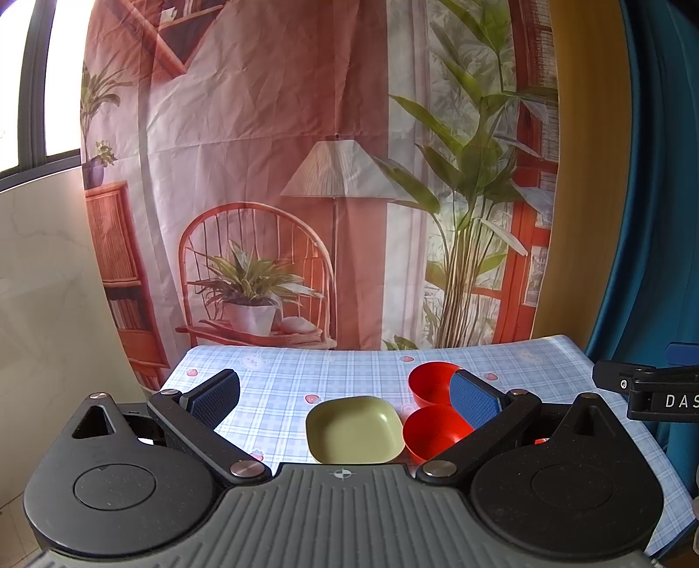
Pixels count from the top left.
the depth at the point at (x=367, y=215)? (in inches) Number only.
27.4
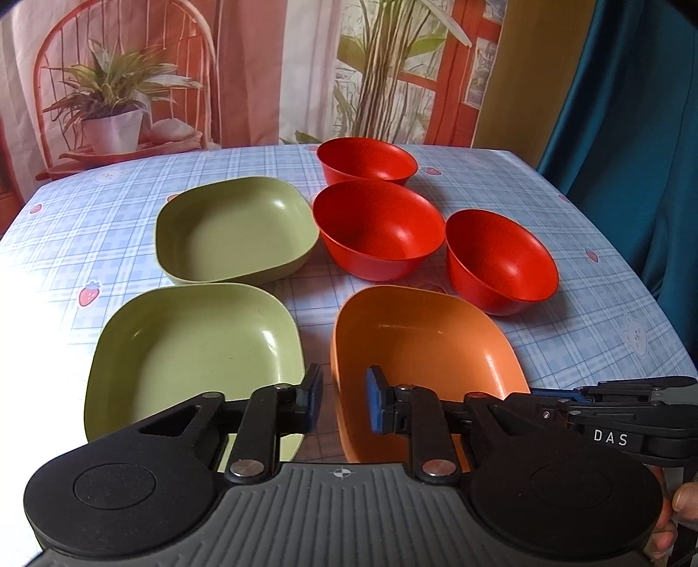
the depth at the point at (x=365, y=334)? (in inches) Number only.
8.0
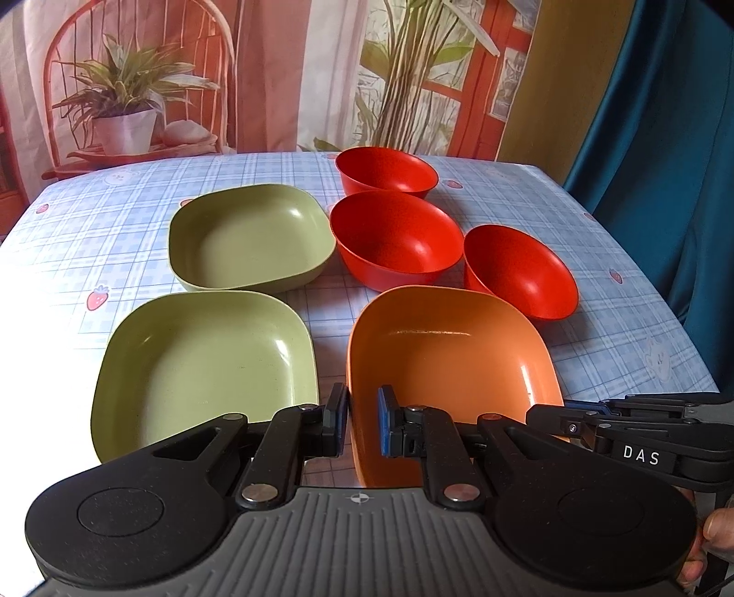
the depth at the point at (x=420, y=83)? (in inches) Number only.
20.2
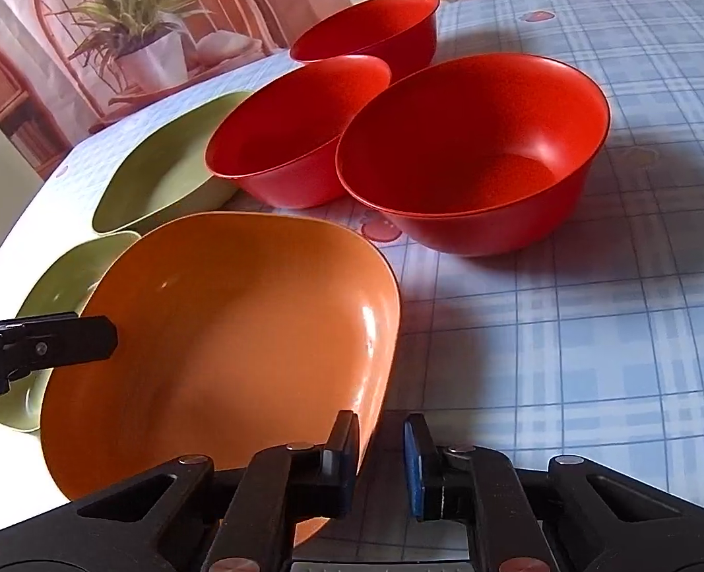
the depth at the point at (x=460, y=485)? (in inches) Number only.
3.4
